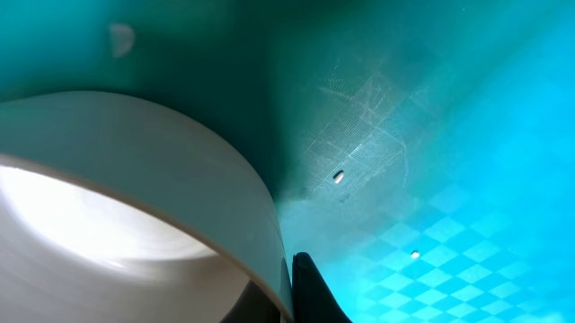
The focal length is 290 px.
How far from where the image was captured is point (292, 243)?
0.413ft

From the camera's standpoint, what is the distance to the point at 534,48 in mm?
76

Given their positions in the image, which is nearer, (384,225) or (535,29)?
(535,29)

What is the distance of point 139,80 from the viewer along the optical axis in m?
0.083

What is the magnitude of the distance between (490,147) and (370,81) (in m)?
0.048

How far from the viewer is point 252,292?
0.066 metres

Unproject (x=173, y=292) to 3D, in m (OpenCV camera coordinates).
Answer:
(-0.055, 0.062, 0.138)

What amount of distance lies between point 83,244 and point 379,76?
0.138 meters

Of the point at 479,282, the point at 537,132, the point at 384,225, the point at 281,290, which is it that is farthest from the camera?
the point at 479,282

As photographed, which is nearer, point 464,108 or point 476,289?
point 464,108

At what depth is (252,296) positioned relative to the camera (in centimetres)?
6.4

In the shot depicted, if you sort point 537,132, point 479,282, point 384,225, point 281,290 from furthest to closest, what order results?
point 479,282 > point 384,225 > point 537,132 > point 281,290

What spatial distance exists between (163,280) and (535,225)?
16.4cm

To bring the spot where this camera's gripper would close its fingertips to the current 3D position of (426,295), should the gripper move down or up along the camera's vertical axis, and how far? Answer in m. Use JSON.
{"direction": "down", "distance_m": 0.035}

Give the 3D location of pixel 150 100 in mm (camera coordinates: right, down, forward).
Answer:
(-41, -19, 87)

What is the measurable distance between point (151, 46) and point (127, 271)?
10.9cm

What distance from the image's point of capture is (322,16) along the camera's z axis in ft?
0.238

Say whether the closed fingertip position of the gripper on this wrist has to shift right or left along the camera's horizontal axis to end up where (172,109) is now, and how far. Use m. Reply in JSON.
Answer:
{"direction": "left", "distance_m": 0.034}

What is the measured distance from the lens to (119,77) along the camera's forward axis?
83 mm

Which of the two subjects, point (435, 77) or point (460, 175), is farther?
point (460, 175)

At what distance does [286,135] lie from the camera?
9.3cm

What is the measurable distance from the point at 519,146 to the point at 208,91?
0.100 metres

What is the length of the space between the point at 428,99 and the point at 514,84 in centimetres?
2.4

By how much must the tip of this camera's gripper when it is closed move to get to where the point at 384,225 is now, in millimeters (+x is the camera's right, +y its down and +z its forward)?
(40, -8, 23)

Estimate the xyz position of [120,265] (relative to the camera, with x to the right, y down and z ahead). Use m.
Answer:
(-0.078, 0.048, 0.135)

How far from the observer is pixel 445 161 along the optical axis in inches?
3.86

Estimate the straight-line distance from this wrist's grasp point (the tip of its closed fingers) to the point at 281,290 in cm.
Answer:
2.8
